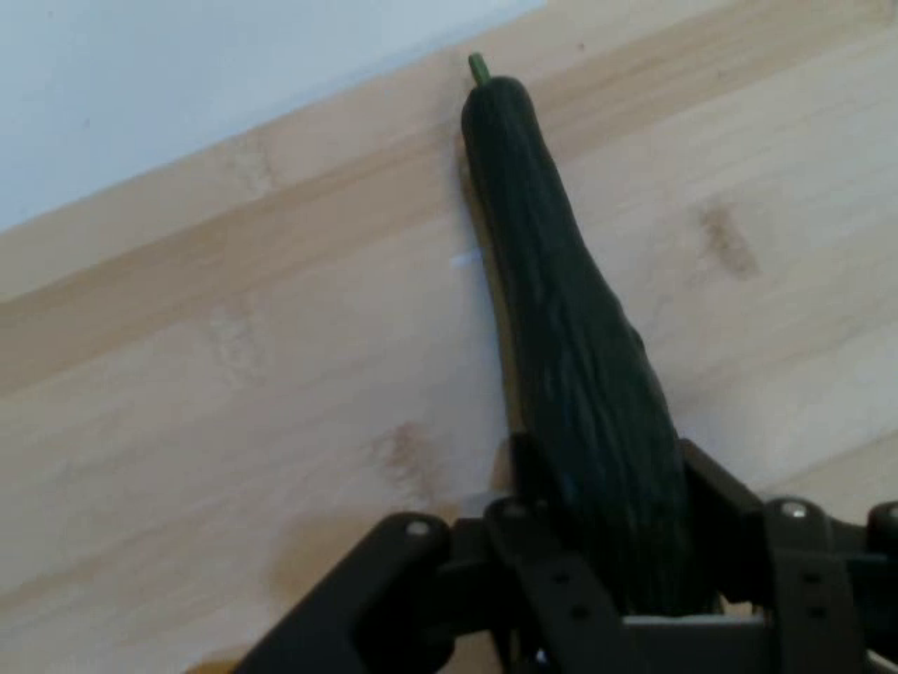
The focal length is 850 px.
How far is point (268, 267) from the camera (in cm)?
22.7
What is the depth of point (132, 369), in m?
0.222
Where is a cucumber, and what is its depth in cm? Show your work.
Position in the image: (594, 406)
Edge pixels: (514, 358), (627, 320)
Size in the image = √((627 - 514)² + (358 - 320)²) = 119 px
Physical size ≈ 2.4 cm
Distance from the camera = focal length × physical size / size in the image = 850 × 2.4 / 119 = 17.1 cm
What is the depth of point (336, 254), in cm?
22.6
